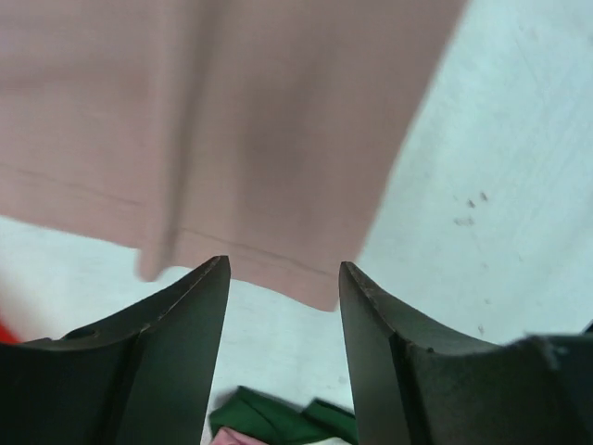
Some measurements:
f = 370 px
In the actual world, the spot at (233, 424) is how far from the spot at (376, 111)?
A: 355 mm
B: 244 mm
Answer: B
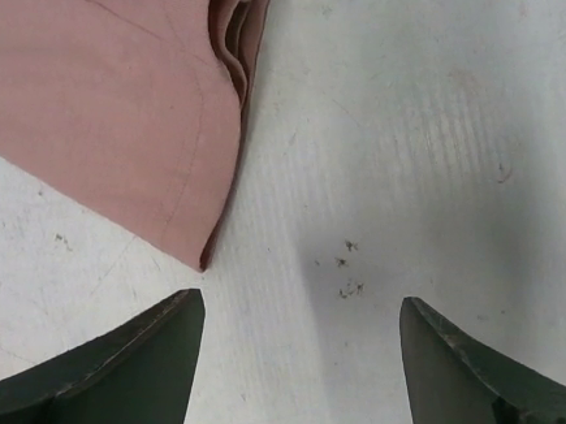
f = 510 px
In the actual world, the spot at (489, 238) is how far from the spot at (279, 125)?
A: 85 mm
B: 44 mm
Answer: A
